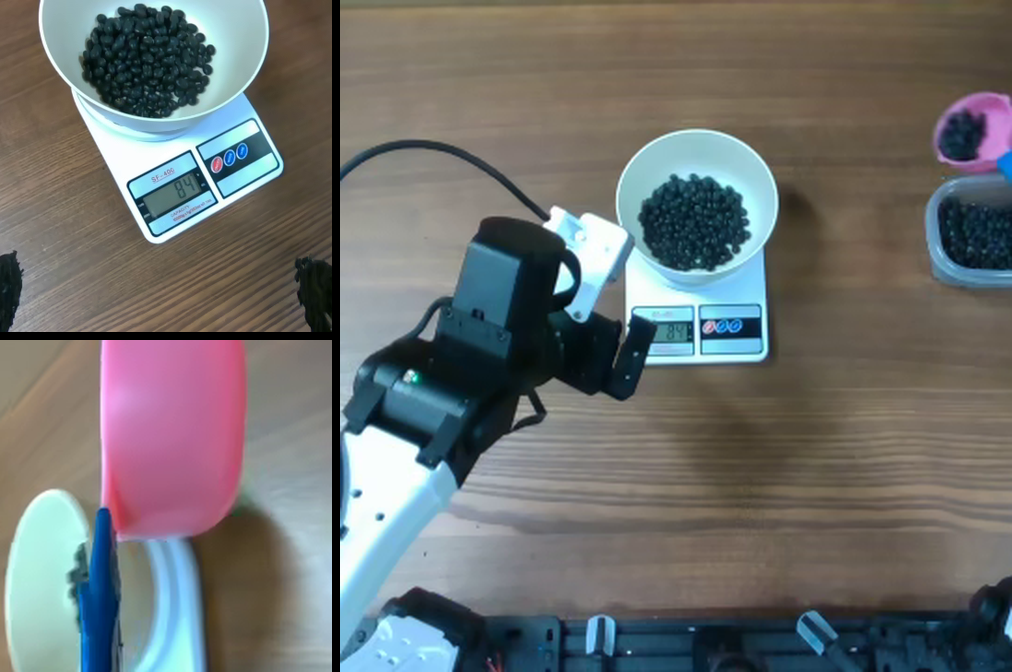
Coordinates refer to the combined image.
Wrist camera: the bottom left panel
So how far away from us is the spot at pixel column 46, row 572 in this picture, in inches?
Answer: 18.6 in
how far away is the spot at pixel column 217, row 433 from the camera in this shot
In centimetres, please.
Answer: 13.1 cm
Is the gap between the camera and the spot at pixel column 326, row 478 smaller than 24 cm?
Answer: no
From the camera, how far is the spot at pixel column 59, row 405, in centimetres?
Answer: 66.2 cm
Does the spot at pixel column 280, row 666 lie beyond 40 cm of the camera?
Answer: no
